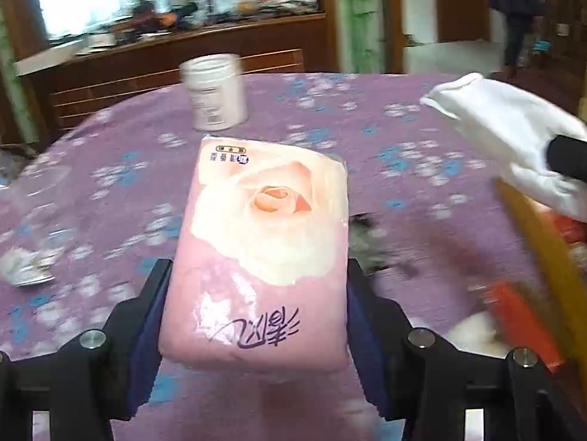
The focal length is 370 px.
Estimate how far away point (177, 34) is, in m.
1.173
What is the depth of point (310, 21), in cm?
115.4
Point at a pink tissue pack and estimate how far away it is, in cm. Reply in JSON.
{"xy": [264, 247], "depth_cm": 10.4}
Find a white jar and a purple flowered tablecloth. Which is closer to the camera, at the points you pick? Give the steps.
White jar: at (213, 98), depth ≈ 54.9 cm
Purple flowered tablecloth: at (115, 188), depth ≈ 45.5 cm
Comparison: 45.5 < 54.9
Answer: purple flowered tablecloth
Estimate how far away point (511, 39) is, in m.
2.425
